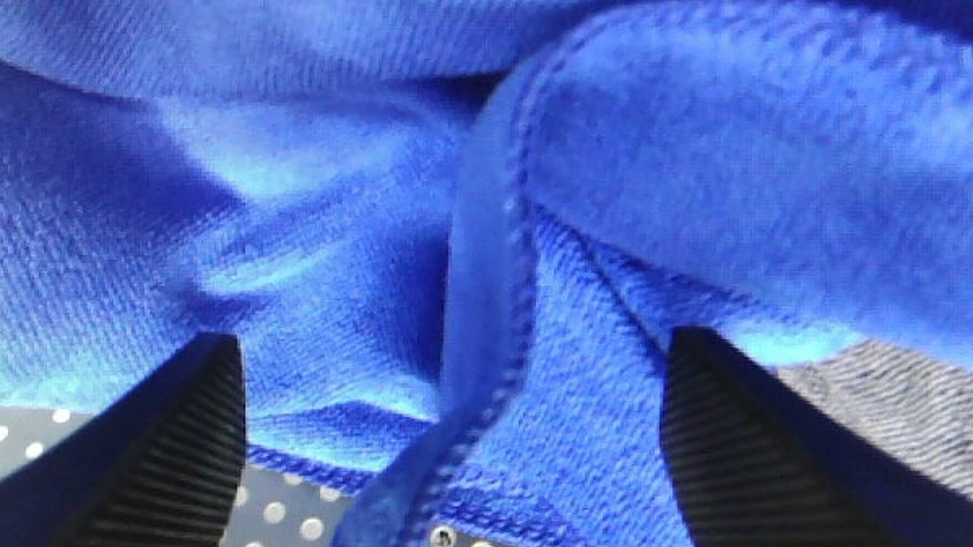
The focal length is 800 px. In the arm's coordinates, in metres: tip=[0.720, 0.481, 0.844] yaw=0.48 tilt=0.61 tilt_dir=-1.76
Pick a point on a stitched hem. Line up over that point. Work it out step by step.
Stitched hem: pixel (486, 296)
Going straight down, the gripper lands at: (449, 389)
Offset right in the image ≈ 0.004 m
Offset up in the image ≈ 0.025 m
Image right, in the arm's axes = (cos(yaw), sin(yaw)) = (cos(0.48), sin(0.48)) = (0.887, 0.462)
Image up, in the arm's axes = (-sin(yaw), cos(yaw)) = (-0.462, 0.887)
Move = offset right × image right + offset up × image up = 0.004 × (0.887, 0.462) + 0.025 × (-0.462, 0.887) = (-0.008, 0.024) m
Target = tip + move = (0.720, 0.481) + (-0.008, 0.024) = (0.712, 0.505) m
Length of the move = √((-0.008)² + 0.024²) = 0.025 m
Lined up before the move (within 0.02 m)? 0.025 ≥ 0.02, so no
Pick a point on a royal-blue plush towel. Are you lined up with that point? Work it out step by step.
Royal-blue plush towel: pixel (423, 68)
Going straight down, the gripper lands at: (449, 389)
Offset right in the image ≈ -0.014 m
Offset up in the image ≈ 0.042 m
Image right, in the arm's axes = (cos(yaw), sin(yaw)) = (cos(0.48), sin(0.48)) = (0.887, 0.462)
Image up, in the arm's axes = (-sin(yaw), cos(yaw)) = (-0.462, 0.887)
Move = offset right × image right + offset up × image up = -0.014 × (0.887, 0.462) + 0.042 × (-0.462, 0.887) = (-0.032, 0.031) m
Target = tip + move = (0.720, 0.481) + (-0.032, 0.031) = (0.688, 0.512) m
Length of the move = √((-0.032)² + 0.031²) = 0.045 m
Lined up (within 0.02 m)? 0.045 ≥ 0.02, so no
